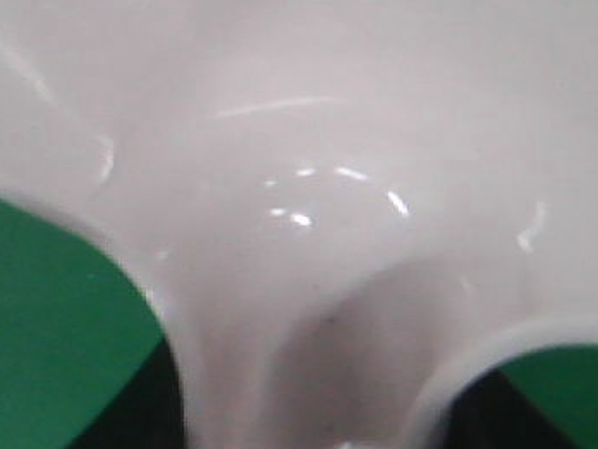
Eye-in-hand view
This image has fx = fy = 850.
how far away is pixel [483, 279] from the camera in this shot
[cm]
I'd say 13 cm.
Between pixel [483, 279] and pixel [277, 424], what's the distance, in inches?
I'd say 2 in.
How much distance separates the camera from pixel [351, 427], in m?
0.11 m, roughly.
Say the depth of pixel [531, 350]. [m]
Around 0.15 m.
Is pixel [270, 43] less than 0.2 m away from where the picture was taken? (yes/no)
Yes.
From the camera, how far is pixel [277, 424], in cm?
Depth: 10 cm.
